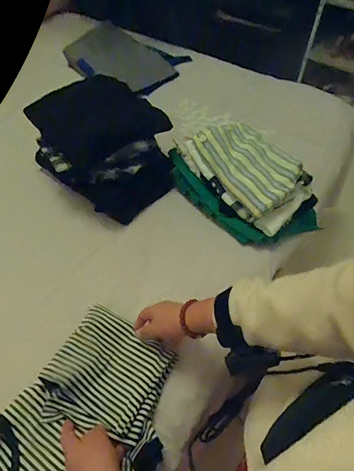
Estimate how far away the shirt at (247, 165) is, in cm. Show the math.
Opposite edges: (207, 127), (283, 203)
Physical size ≈ 22.0 cm
Size in pixels = sqrt((283 - 207)^2 + (203 - 127)^2) = 107 px
Focal length ≈ 340 px
Distance = focal length * physical size / size in pixels = 340 * 22.0 / 107 = 69.9 cm
